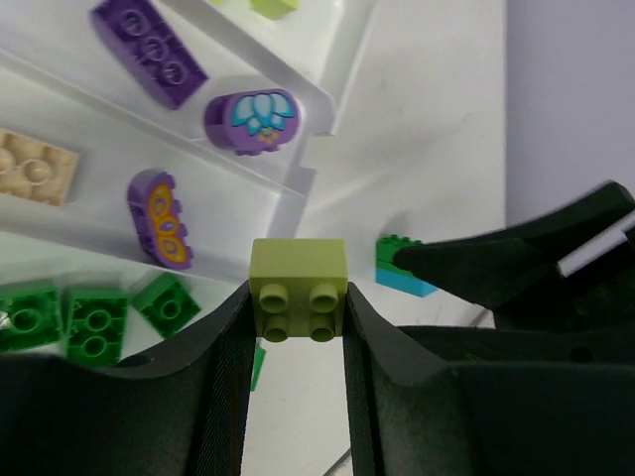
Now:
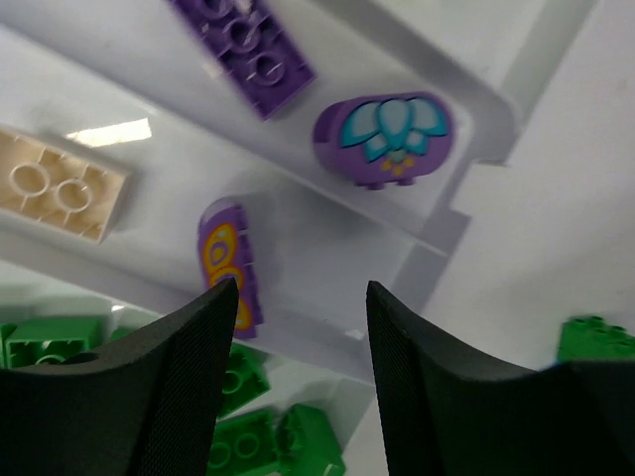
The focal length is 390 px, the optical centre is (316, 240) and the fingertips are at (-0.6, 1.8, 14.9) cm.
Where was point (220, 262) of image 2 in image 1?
[161, 212]
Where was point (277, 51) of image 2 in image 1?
[178, 59]
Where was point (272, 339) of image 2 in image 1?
[199, 269]
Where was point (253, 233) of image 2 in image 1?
[177, 191]
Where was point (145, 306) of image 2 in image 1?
[103, 253]
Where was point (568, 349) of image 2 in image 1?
[381, 258]
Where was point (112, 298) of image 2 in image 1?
[74, 250]
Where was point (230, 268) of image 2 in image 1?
[169, 217]
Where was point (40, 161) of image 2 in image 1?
[4, 145]
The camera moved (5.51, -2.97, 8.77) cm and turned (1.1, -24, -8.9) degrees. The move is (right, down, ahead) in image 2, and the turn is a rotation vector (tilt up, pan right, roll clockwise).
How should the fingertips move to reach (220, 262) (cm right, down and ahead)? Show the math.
Same point in image 1: (161, 212)
Lens distortion: small
Without the rotation = (161, 212) rotated by (-1.1, 24, 8.9) degrees = (336, 211)
Parallax in x = 336 - 220 = 116 px
Pixels from centre = 336 - 316 = 20 px
Depth = (focal length * move right - pixels from centre * move ahead) / parallax = (390 * 5.51 - 20 * 8.77) / 116 = (2148.9 - 175.4) / 116 = 1973.5 / 116 = 17.0 cm
Right of the camera = (x - centre x) * depth / focal length = (220 - 316) * 17.0 / 390 = -4.2 cm
Down from the camera = (y - centre y) * depth / focal length = (262 - 240) * 17.0 / 390 = 1.0 cm
Offset = (right, down, depth) - fingertips = (-4.2, 1.0, 17.0) - (-0.6, 1.8, 14.9) = (-3.6, -0.8, 2.1) cm
Between the fingers? no
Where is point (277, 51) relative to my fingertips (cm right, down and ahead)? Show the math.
Same point in image 1: (178, 59)
Lens distortion: small
Without the rotation = (178, 59) rotated by (-1.1, 24, 8.9) degrees = (374, 69)
Parallax in x = 374 - 277 = 97 px
Pixels from centre = 374 - 316 = 58 px
Depth = (focal length * move right - pixels from centre * move ahead) / parallax = (390 * 5.51 - 58 * 8.77) / 97 = (2148.9 - 508.66) / 97 = 1640.24 / 97 = 16.9 cm
Right of the camera = (x - centre x) * depth / focal length = (277 - 316) * 16.9 / 390 = -1.7 cm
Down from the camera = (y - centre y) * depth / focal length = (51 - 240) * 16.9 / 390 = -8.2 cm
Offset = (right, down, depth) - fingertips = (-1.7, -8.2, 16.9) - (-0.6, 1.8, 14.9) = (-1.1, -10.0, 2.0) cm
Between the fingers? no
